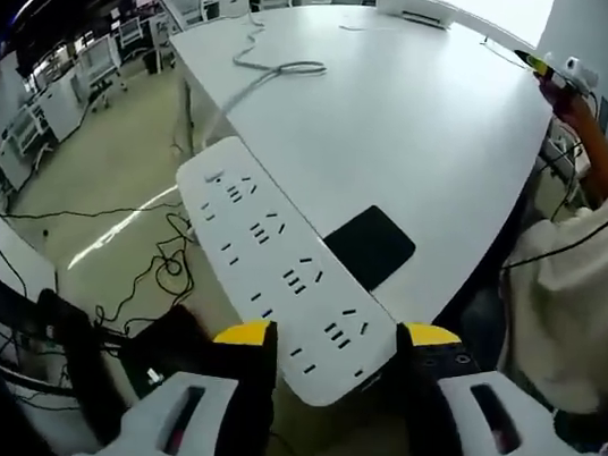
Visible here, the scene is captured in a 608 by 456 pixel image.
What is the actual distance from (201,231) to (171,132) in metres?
1.74

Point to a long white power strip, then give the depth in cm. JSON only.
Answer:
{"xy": [272, 259], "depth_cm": 15.1}

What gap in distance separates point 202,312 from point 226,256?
840 mm

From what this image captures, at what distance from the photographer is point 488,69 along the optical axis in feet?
1.43

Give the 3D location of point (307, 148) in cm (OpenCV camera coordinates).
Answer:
(0.3, -7.6, 22.0)

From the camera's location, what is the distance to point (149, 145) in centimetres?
140.2

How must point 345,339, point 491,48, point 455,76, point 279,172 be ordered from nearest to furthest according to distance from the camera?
1. point 345,339
2. point 279,172
3. point 455,76
4. point 491,48

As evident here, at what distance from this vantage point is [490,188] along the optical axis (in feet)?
0.63

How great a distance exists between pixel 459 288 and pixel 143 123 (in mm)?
2290

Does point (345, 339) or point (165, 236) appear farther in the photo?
point (165, 236)

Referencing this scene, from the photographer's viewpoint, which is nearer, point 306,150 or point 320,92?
point 306,150

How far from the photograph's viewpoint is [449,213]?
0.589 ft

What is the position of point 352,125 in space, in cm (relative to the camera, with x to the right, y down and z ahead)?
(5.1, -11.1, 23.9)

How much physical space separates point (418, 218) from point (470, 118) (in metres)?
0.23

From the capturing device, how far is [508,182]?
0.20m

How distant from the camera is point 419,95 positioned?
0.28 meters

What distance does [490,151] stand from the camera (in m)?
0.23

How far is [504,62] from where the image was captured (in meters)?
0.57
